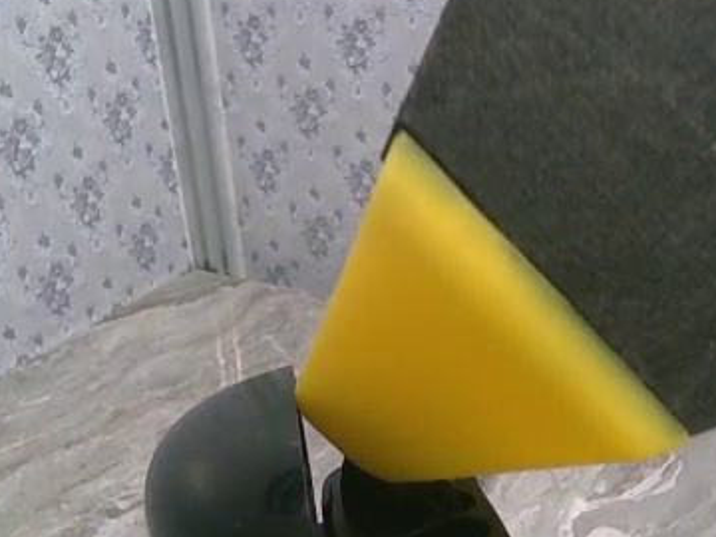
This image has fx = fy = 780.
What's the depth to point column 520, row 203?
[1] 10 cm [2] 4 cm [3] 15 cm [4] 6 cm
[4] 6 cm

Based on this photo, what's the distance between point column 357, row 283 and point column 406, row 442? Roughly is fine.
2 cm.

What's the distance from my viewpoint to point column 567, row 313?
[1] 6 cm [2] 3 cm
[1] 6 cm

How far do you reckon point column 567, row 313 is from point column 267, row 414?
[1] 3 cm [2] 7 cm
[1] 3 cm

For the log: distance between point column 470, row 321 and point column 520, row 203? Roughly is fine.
1 cm.

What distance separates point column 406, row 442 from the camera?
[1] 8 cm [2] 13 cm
[1] 8 cm

